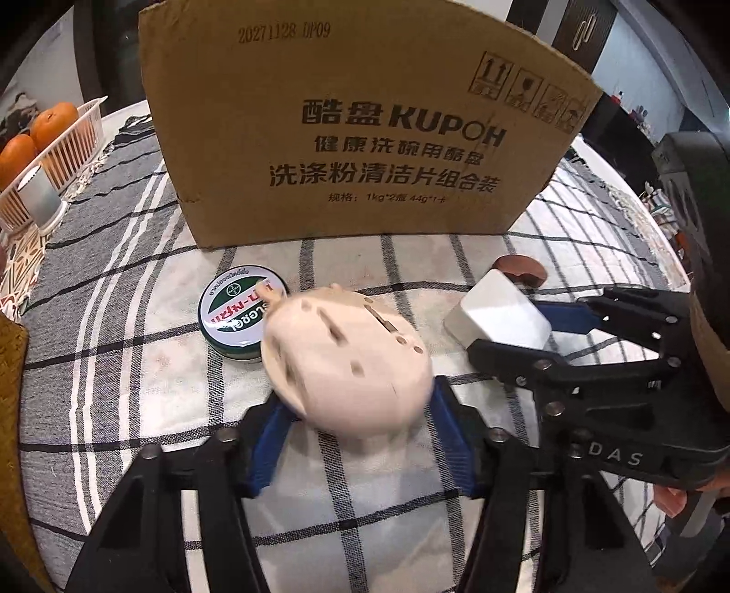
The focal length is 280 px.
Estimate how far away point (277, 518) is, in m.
0.096
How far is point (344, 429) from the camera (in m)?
0.091
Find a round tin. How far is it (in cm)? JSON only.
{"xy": [232, 309], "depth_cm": 12.3}
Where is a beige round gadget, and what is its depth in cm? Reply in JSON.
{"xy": [341, 357], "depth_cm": 9.4}
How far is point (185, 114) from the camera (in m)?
0.076
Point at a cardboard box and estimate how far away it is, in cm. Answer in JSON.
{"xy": [315, 118], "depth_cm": 9.7}
